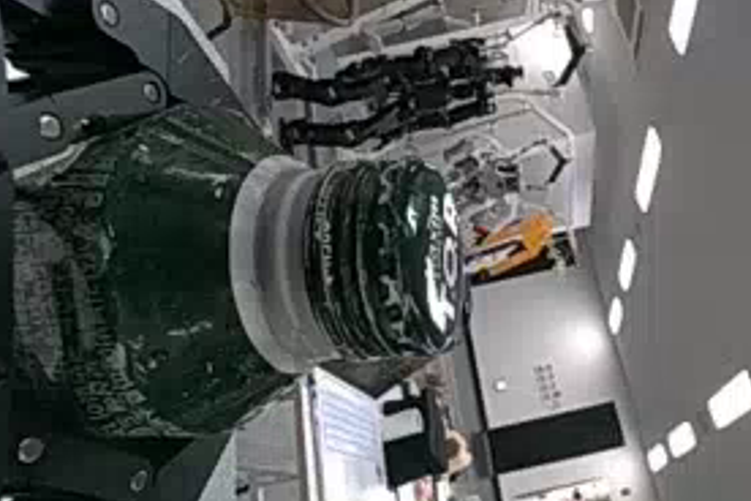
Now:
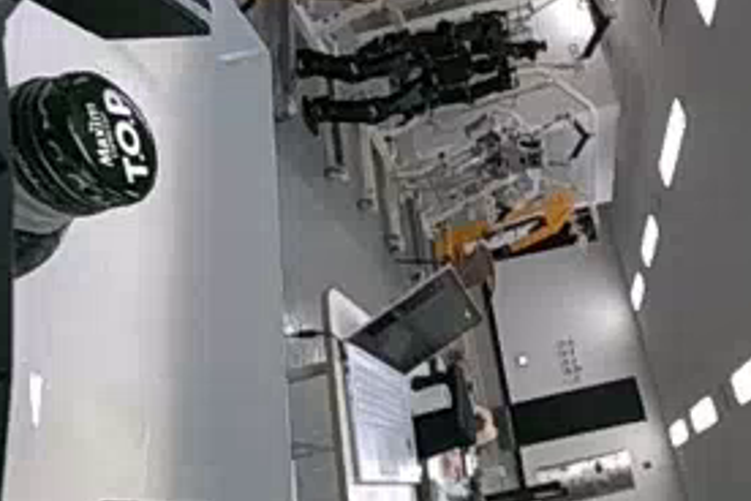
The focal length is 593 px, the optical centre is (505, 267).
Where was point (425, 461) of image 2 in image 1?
[396, 489]
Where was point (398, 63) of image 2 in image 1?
[376, 88]
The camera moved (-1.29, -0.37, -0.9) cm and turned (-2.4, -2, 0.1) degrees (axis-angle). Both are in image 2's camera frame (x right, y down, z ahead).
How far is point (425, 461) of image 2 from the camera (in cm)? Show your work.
In image 1: (396, 489)
Lens distortion: small
Corrected for the turn = (396, 489) rotated by (2.4, 2, -0.1) degrees = (419, 460)
Disparity in x = 419 - 425 = -6 px, too small to triangulate
Depth ≈ 133.3 cm
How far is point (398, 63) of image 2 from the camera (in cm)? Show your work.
In image 1: (376, 88)
Lens distortion: small
Corrected for the turn = (376, 88) rotated by (2.4, 2, -0.1) degrees = (396, 62)
Disparity in x = 396 - 398 = -2 px, too small to triangulate
Depth ≈ 301.9 cm
